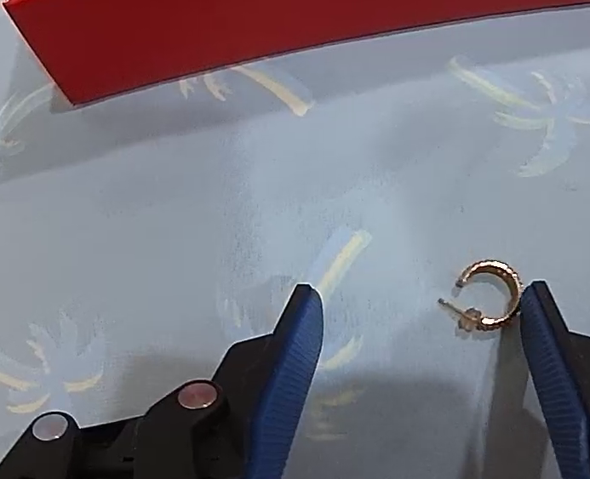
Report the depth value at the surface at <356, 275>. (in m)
It's 0.133 m away.
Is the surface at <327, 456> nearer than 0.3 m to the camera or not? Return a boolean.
true
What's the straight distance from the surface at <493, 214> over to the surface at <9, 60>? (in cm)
Roughly 19.1 cm.
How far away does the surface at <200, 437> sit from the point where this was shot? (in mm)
I'd say 81 mm.
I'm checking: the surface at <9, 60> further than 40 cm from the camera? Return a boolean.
false
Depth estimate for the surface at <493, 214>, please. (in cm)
Looks like 13.3 cm.
